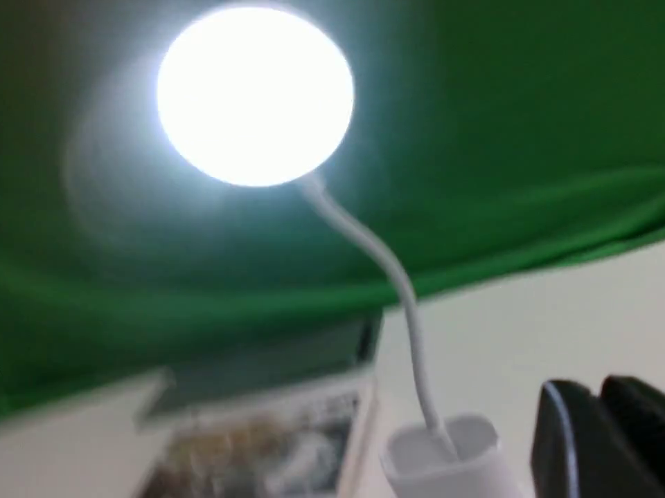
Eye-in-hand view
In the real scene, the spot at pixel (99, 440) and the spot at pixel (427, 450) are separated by 37 centimetres, point to point.
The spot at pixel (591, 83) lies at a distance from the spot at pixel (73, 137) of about 49 centimetres.
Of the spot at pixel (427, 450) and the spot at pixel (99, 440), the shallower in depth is the spot at pixel (427, 450).
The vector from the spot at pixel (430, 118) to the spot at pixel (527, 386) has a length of 26 centimetres.
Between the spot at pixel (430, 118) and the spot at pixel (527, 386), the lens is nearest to the spot at pixel (527, 386).
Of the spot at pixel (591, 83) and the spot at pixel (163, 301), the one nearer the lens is the spot at pixel (591, 83).
